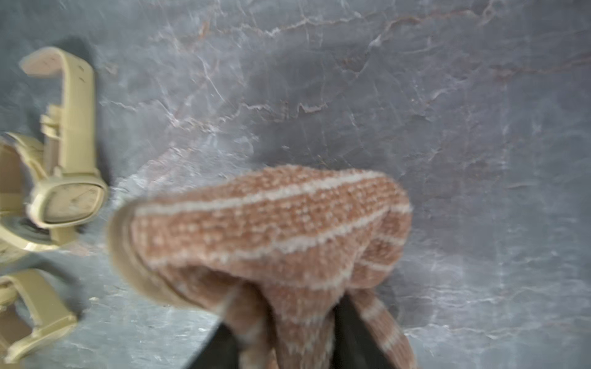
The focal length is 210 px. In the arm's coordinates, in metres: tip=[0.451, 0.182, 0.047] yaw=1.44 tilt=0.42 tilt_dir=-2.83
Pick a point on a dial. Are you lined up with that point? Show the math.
Dial: pixel (70, 201)
Going straight down, the gripper lands at: (301, 264)
Offset right in the image ≈ -0.156 m
Offset up in the image ≈ 0.032 m
Image right, in the arm's axes = (cos(yaw), sin(yaw)) = (cos(1.44), sin(1.44)) = (0.130, 0.991)
Image up, in the arm's axes = (-sin(yaw), cos(yaw)) = (-0.991, 0.130)
Move = offset right · image right + offset up · image up = -0.156 · (0.130, 0.991) + 0.032 · (-0.991, 0.130) = (-0.052, -0.150) m
Goal = tip + move = (0.451, 0.182) + (-0.052, -0.150) = (0.399, 0.032) m
Distance to move = √((-0.052)² + (-0.150)²) = 0.159 m
Lined up (within 0.02 m)? 0.159 ≥ 0.02, so no
